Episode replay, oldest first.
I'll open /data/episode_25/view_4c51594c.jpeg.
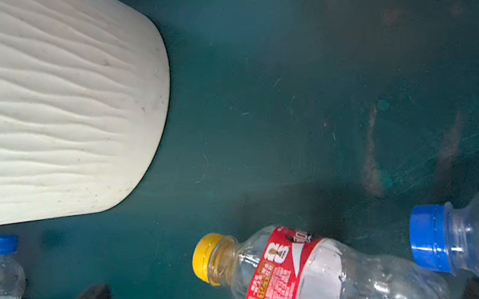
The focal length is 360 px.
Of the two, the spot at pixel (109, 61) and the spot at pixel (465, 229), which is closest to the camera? The spot at pixel (465, 229).
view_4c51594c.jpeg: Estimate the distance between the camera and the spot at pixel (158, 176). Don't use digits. Three hundred sixty-four millimetres.
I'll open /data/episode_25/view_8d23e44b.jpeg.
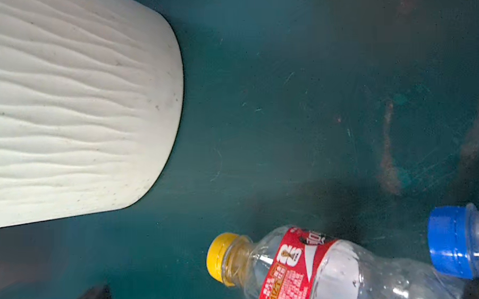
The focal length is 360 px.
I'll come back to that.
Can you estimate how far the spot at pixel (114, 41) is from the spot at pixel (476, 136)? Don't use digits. Two hundred seventy-seven millimetres.
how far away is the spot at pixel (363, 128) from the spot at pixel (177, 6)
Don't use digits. Two hundred fifty millimetres.
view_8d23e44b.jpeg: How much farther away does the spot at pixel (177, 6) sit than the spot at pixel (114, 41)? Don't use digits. Seventy-four millimetres.
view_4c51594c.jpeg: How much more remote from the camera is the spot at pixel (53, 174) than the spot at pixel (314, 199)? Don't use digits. Forty-three millimetres.
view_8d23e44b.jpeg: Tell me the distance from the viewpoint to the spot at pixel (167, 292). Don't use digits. Three hundred fifty-seven millimetres.
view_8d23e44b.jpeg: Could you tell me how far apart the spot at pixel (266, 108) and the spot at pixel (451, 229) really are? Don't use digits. One hundred sixty-three millimetres.
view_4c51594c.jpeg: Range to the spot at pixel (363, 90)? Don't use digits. Two hundred thirty-nine millimetres.
